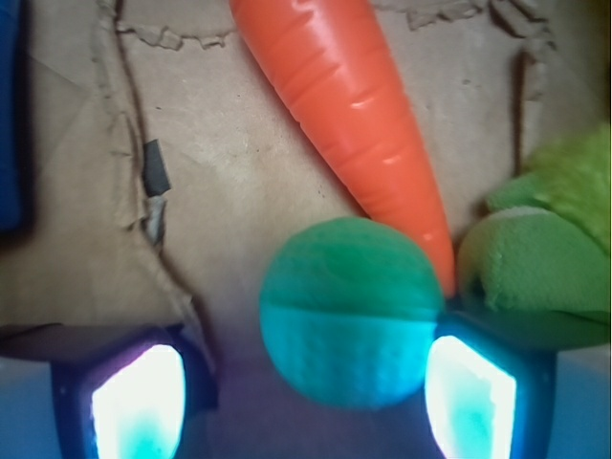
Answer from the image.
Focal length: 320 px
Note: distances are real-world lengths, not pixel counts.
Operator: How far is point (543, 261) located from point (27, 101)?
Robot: approx. 13.3 cm
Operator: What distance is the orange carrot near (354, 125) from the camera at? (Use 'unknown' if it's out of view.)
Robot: approx. 6.8 cm
